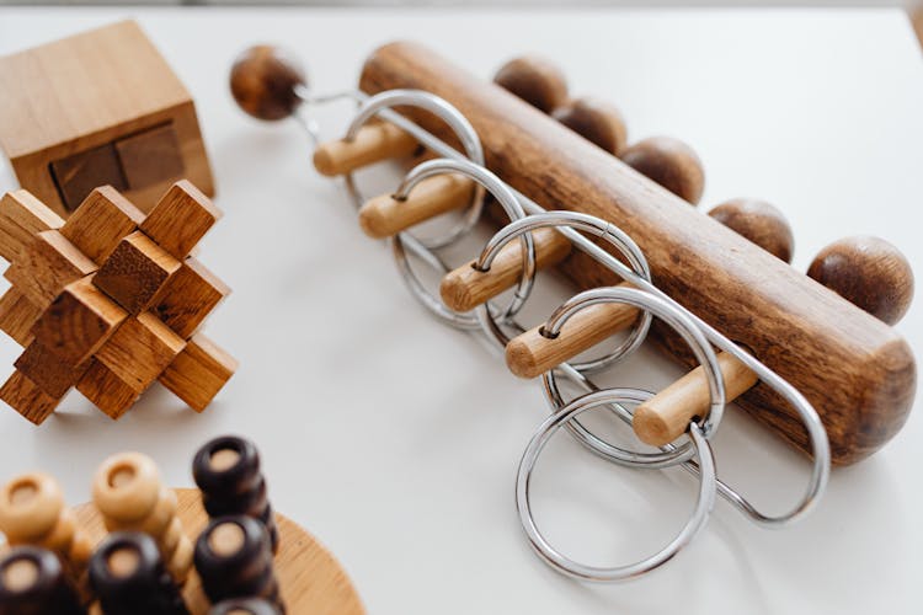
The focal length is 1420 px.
The camera sees the metal ring at (627, 568) at a depth of ten inches.
The camera depth at the wooden game piece at (500, 271) is eleven inches.
Relative to the camera, the round wooden ball at (867, 276) sits at a depth of eleven inches.
In camera coordinates, the wooden block at (78, 322) has a depth of ten inches.
The image puts the wooden peg at (567, 338) at a depth of eleven inches.
